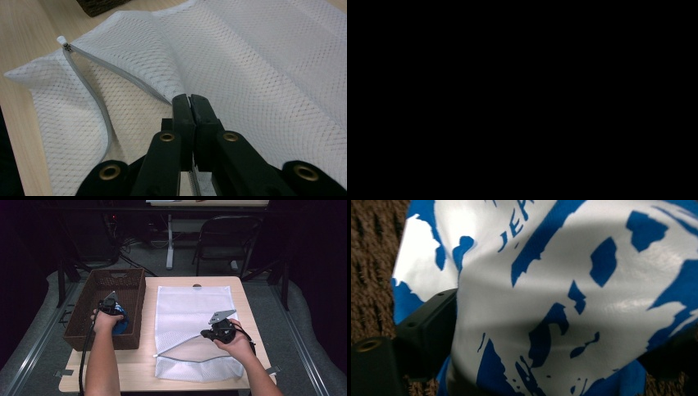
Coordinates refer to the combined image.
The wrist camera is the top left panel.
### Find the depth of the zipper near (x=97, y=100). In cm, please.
Looks like 21.7 centimetres.

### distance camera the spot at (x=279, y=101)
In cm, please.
That's 22.2 centimetres.

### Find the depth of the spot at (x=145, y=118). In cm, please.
21.7 centimetres.

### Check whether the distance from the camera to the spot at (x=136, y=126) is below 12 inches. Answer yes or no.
yes

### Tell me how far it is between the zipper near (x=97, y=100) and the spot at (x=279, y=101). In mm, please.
It comes to 226 millimetres.

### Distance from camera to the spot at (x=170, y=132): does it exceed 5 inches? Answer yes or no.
no

